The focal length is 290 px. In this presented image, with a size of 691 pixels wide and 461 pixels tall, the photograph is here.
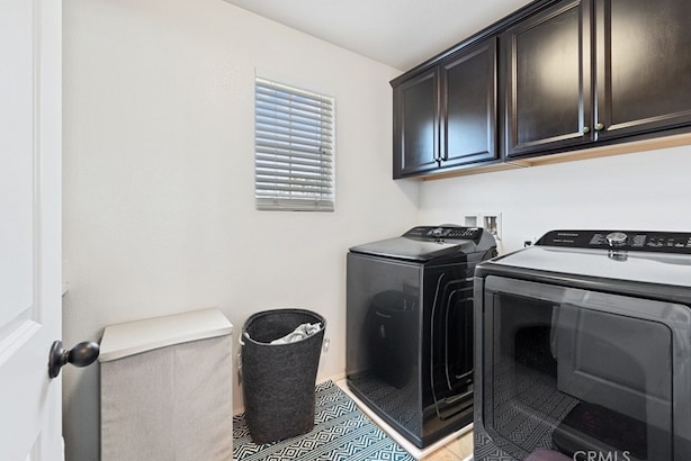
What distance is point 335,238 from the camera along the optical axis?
85.1 inches

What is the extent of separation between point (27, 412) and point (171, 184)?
1.29 meters

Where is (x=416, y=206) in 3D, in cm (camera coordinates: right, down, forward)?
(63, -22, 262)

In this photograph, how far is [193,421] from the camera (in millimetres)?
1313

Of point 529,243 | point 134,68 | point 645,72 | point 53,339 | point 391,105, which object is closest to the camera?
point 53,339

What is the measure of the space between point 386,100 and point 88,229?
214cm

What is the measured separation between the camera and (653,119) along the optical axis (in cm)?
122

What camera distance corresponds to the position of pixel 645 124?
4.07ft

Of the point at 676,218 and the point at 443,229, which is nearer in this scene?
the point at 676,218

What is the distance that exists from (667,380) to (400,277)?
104 centimetres

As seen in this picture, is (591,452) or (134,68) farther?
(134,68)

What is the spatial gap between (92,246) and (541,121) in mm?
2326

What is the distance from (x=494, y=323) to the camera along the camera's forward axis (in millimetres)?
1184

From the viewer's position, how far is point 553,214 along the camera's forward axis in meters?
1.81

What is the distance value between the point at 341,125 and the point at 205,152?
978 millimetres

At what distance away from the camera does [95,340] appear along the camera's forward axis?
1395mm

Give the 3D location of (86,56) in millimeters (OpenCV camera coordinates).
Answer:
(-1226, -821, 1364)

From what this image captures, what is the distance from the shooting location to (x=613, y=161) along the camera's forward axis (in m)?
1.59

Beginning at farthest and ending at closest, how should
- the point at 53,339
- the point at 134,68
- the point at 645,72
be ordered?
the point at 134,68, the point at 645,72, the point at 53,339

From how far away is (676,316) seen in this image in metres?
0.80

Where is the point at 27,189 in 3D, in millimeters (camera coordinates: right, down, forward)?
(-568, -73, 517)

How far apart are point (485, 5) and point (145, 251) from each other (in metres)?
2.32

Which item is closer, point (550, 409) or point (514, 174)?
point (550, 409)
